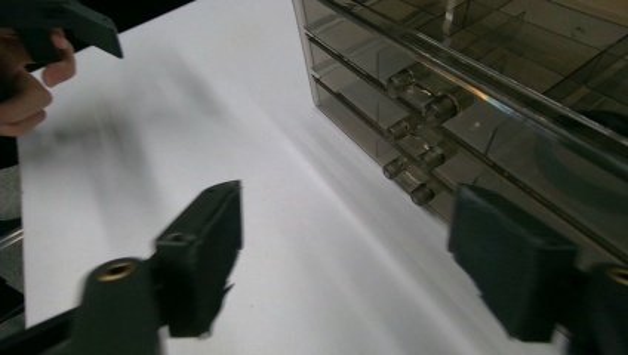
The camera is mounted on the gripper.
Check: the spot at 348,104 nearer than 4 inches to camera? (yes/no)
No

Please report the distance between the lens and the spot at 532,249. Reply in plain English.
2.7 inches from the camera.

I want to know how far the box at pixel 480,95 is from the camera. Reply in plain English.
4.9 inches, roughly.

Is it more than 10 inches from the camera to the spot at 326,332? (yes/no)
No

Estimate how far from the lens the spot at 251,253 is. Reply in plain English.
Estimated at 8.4 inches.

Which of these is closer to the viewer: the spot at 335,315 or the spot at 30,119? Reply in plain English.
The spot at 335,315 is closest.

